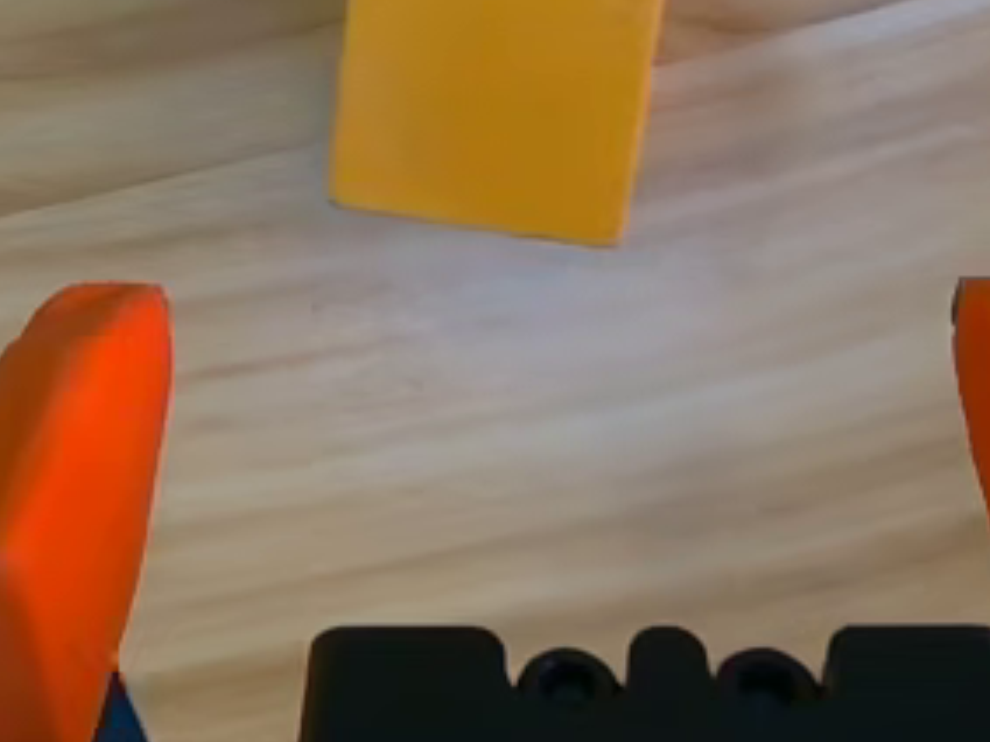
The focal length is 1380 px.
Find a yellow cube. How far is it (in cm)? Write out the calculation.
Position in the image: (498, 29)
Edges: (345, 48), (646, 93)
Size in the image = √((646 − 345)² + (93 − 48)²) = 304 px
True size ≈ 3.9 cm
Distance = focal length × true size ÷ size in the image = 1380 × 3.9 ÷ 304 = 17.7 cm
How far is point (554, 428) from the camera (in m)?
0.239
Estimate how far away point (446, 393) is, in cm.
23.6
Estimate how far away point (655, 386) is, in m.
0.236
